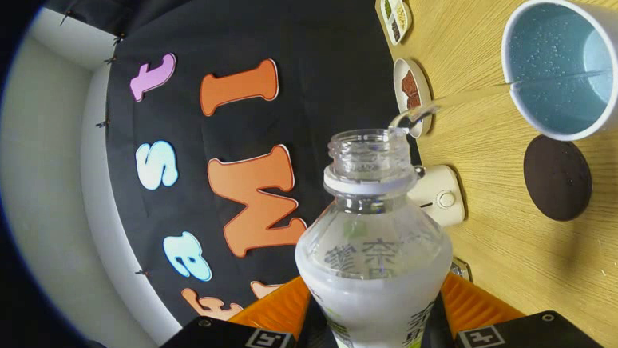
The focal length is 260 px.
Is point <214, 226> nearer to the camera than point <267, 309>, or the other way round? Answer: point <267, 309>
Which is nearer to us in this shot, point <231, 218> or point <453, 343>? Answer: point <453, 343>
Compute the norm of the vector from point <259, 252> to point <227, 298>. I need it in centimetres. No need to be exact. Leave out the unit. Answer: 29
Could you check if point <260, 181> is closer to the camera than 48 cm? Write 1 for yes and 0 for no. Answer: 0
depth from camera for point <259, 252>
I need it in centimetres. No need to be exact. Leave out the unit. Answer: 80
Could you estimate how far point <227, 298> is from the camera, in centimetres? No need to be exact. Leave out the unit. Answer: 85
